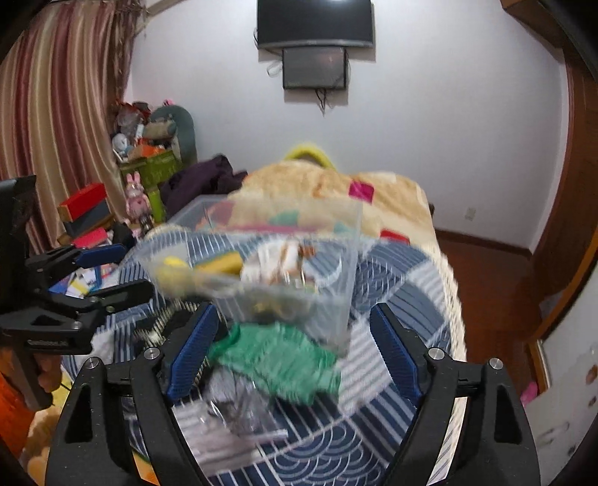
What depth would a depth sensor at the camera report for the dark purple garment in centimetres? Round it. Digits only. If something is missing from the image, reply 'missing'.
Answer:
74
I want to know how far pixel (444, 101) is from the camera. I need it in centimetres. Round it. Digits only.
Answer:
101
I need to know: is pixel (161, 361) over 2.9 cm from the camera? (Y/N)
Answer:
Y
